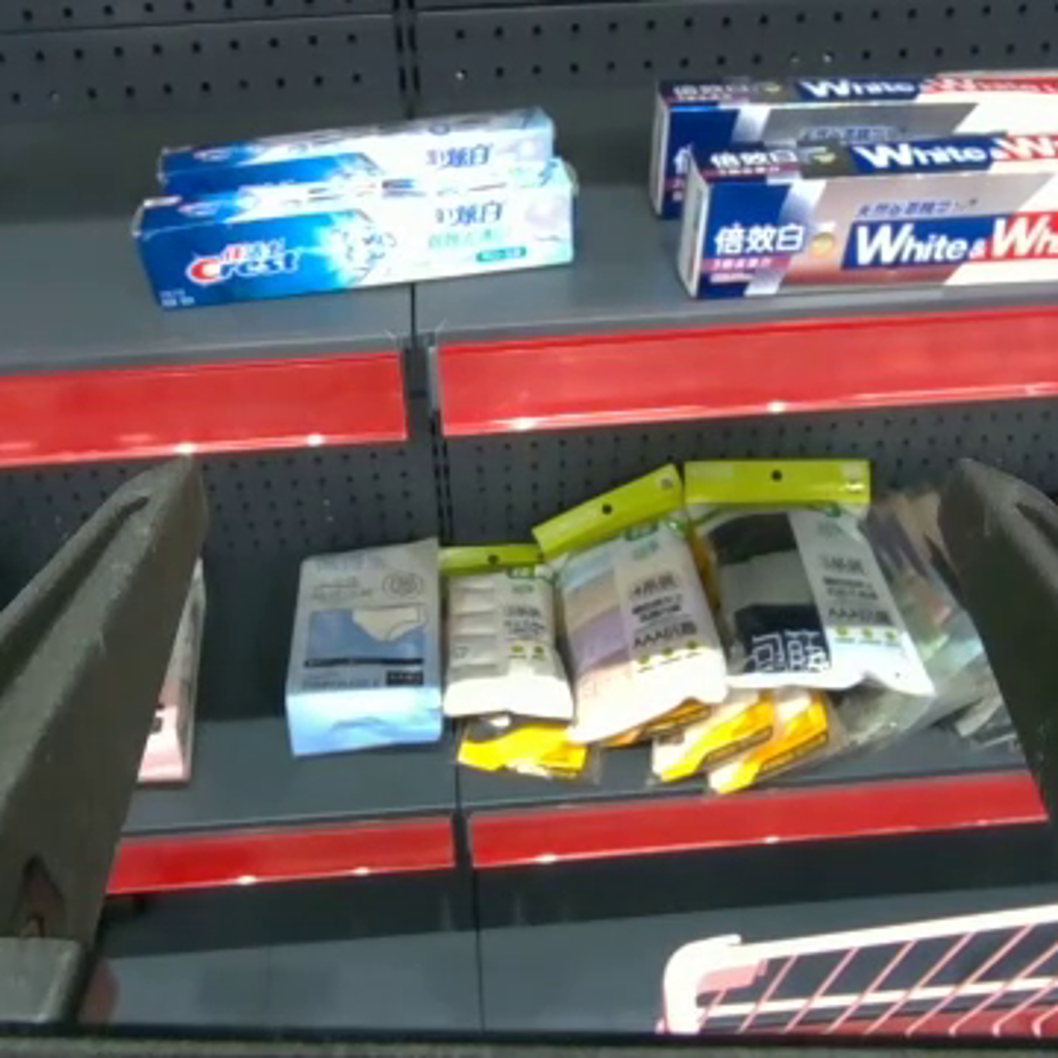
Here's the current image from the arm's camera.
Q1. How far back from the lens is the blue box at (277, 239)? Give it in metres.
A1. 0.44 metres from the camera.

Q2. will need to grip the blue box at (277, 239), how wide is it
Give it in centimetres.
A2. About 5 centimetres across.

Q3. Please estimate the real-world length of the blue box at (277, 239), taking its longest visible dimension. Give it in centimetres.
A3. Roughly 19 centimetres at its longest.

